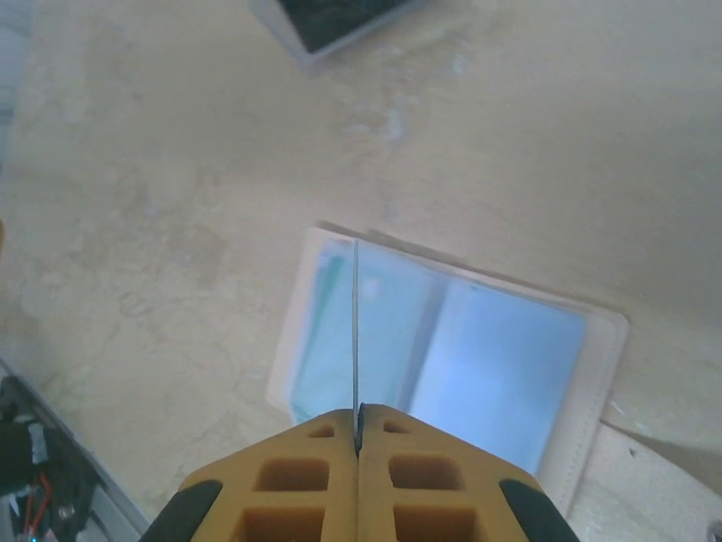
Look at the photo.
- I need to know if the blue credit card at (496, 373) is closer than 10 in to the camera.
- yes
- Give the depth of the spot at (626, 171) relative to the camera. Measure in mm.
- I'd say 172 mm.
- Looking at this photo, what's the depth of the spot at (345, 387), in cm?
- I'd estimate 22.7 cm.
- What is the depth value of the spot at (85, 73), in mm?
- 435 mm or so.
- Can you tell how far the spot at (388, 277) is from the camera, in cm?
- Depth: 21.7 cm.
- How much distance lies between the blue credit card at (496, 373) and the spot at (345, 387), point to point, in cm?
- 7.8 cm
